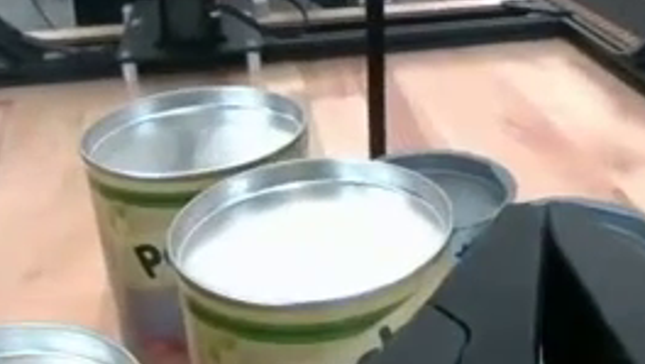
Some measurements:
**Please compare the spot at pixel x=167, y=45 and the spot at pixel x=274, y=335 and say which is nearer to the camera.**
the spot at pixel x=274, y=335

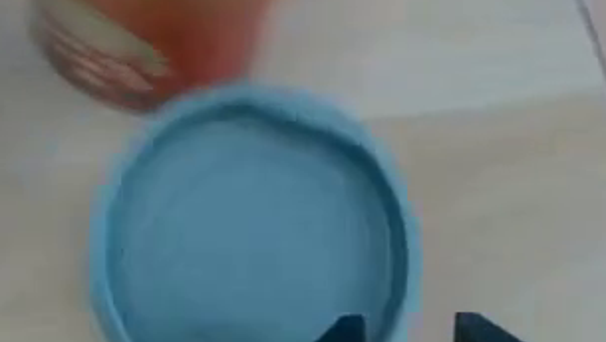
**Please compare the spot at pixel x=505, y=337 and the spot at pixel x=32, y=309 and say which is nearer to the camera.**
the spot at pixel x=505, y=337

